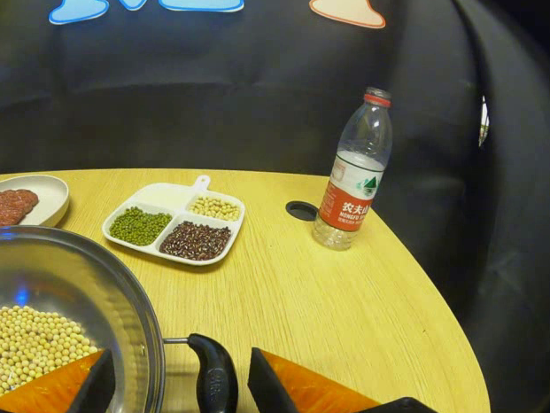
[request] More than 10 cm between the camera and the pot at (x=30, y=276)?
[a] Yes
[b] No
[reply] a
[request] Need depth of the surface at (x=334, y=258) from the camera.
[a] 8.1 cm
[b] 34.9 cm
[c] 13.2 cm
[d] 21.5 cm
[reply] b
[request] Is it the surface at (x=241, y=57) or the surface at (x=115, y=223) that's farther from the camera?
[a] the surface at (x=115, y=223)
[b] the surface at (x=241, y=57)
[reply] b
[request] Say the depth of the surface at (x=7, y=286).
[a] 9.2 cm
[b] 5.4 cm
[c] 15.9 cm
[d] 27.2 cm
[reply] c
